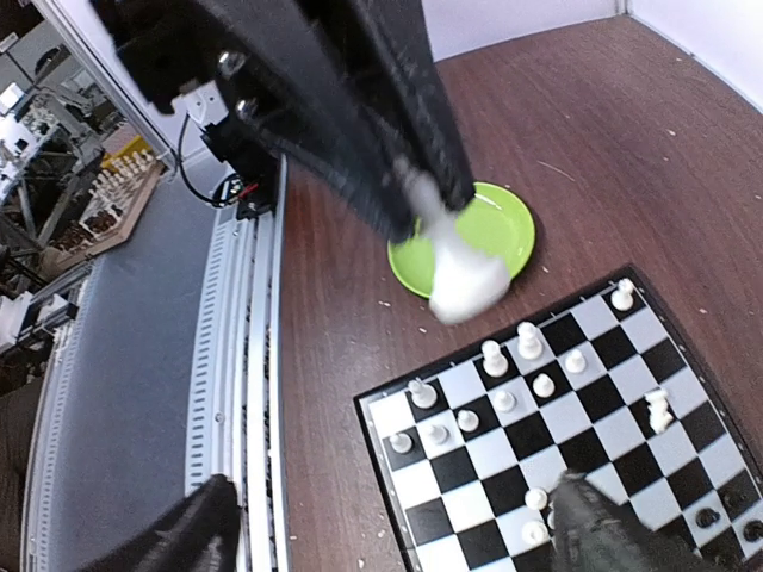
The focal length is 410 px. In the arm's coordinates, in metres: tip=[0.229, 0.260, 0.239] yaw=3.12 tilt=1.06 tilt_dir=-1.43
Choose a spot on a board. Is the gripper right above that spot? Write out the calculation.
Board: at (454, 493)
Spot straight below the gripper: (477, 518)
Error right in the picture ≈ -0.015 m
Error up in the picture ≈ 0.021 m
Picture right, in the arm's axes = (cos(yaw), sin(yaw)) = (cos(3.12), sin(3.12)) = (-1.000, 0.022)
Picture up, in the arm's axes = (-sin(yaw), cos(yaw)) = (-0.022, -1.000)
Move = error right × picture right + error up × picture up = -0.015 × (-1.000, 0.022) + 0.021 × (-0.022, -1.000) = (0.015, -0.021) m
Target = tip + move = (0.229, 0.260) + (0.015, -0.021) = (0.244, 0.239) m
Length of the move = √(0.015² + (-0.021)²) = 0.026 m
Lined up (within 0.02 m)? 0.026 ≥ 0.02, so no
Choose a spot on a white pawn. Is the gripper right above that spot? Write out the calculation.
White pawn: at (624, 294)
Spot straight below the gripper: (477, 518)
Error right in the picture ≈ 0.146 m
Error up in the picture ≈ 0.154 m
Picture right, in the arm's axes = (cos(yaw), sin(yaw)) = (cos(3.12), sin(3.12)) = (-1.000, 0.022)
Picture up, in the arm's axes = (-sin(yaw), cos(yaw)) = (-0.022, -1.000)
Move = error right × picture right + error up × picture up = 0.146 × (-1.000, 0.022) + 0.154 × (-0.022, -1.000) = (-0.149, -0.151) m
Target = tip + move = (0.229, 0.260) + (-0.149, -0.151) = (0.080, 0.109) m
Length of the move = √((-0.149)² + (-0.151)²) = 0.212 m
Lined up (within 0.02 m)? 0.212 ≥ 0.02, so no
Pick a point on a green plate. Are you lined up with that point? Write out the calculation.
Green plate: at (496, 223)
Spot straight below the gripper: (477, 518)
Error right in the picture ≈ 0.052 m
Error up in the picture ≈ 0.277 m
Picture right, in the arm's axes = (cos(yaw), sin(yaw)) = (cos(3.12), sin(3.12)) = (-1.000, 0.022)
Picture up, in the arm's axes = (-sin(yaw), cos(yaw)) = (-0.022, -1.000)
Move = error right × picture right + error up × picture up = 0.052 × (-1.000, 0.022) + 0.277 × (-0.022, -1.000) = (-0.058, -0.276) m
Target = tip + move = (0.229, 0.260) + (-0.058, -0.276) = (0.171, -0.016) m
Length of the move = √((-0.058)² + (-0.276)²) = 0.282 m
Lined up (within 0.02 m)? 0.282 ≥ 0.02, so no
